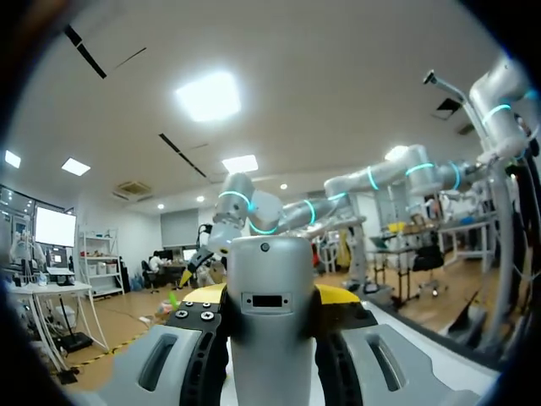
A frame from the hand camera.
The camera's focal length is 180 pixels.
Please report how much more distance separates the camera from the spot at [247, 112] than from the probe @ [270, 314].
=> Around 1.94 metres
Could you estimate how far the spot at [337, 139] is from the camera?
=> Around 2.88 metres
Can you tell me whether the spot at [157, 85] or the spot at [390, 257] is closer to the camera?
=> The spot at [157, 85]
What's the range from the camera to the spot at [153, 318]?
=> Around 1.95 metres
please estimate depth for the spot at [275, 131]
=> Around 2.51 metres
What's the distance from my viewpoint to the spot at [403, 91]?
=> Around 1.56 metres
